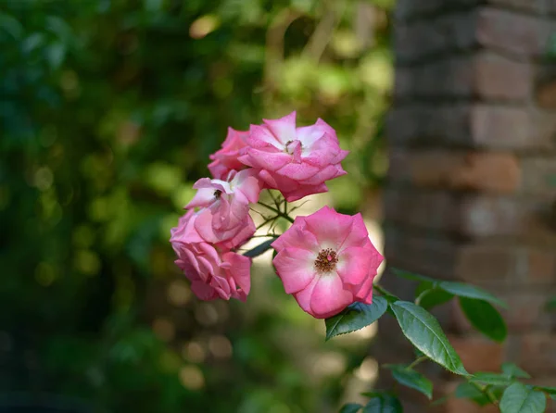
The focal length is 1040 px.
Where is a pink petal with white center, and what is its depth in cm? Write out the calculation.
Pixel: (329, 227)
Edges: (305, 217), (347, 236)
Size in the image = sqrt((347 - 305)^2 + (236 - 217)^2) = 46 px
True size: about 2.9 cm
Distance from the camera = focal length * true size / size in the image = 1040 * 2.9 / 46 = 65.6 cm
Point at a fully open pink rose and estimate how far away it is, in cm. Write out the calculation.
Pixel: (327, 262)
Edges: (309, 216), (345, 306)
Size in the image = sqrt((345 - 309)^2 + (306 - 216)^2) = 97 px
True size: about 6.1 cm
Distance from the camera = focal length * true size / size in the image = 1040 * 6.1 / 97 = 65.4 cm
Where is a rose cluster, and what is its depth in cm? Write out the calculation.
Pixel: (301, 249)
Edges: (210, 164), (370, 301)
Size in the image = sqrt((370 - 210)^2 + (301 - 164)^2) = 211 px
True size: about 13.3 cm
Distance from the camera = focal length * true size / size in the image = 1040 * 13.3 / 211 = 65.6 cm
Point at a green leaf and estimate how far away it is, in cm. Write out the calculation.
Pixel: (427, 335)
Edges: (396, 302), (465, 375)
Size in the image = sqrt((465 - 396)^2 + (375 - 302)^2) = 100 px
True size: about 6.3 cm
Distance from the camera = focal length * true size / size in the image = 1040 * 6.3 / 100 = 65.5 cm
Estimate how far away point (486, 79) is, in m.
1.01
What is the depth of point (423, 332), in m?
0.65
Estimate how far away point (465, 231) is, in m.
1.02
